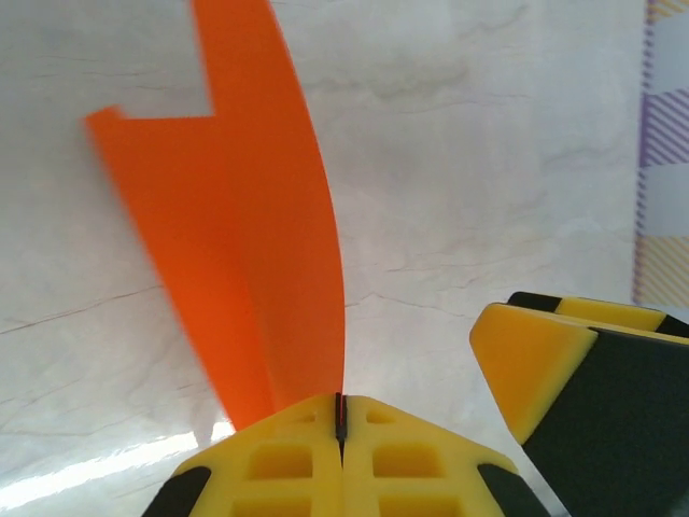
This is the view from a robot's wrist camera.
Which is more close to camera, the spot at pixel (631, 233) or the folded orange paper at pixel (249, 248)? The folded orange paper at pixel (249, 248).
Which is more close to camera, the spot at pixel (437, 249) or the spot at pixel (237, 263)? The spot at pixel (237, 263).
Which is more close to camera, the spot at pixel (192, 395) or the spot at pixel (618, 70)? The spot at pixel (192, 395).
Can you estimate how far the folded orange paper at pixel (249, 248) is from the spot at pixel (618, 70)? Approximately 45.0 cm.
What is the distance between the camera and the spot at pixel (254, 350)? Approximately 21.1 cm.
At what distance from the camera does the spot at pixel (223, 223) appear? Approximately 19.7 cm.
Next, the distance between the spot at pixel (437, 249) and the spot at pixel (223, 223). Approximately 15.3 cm.
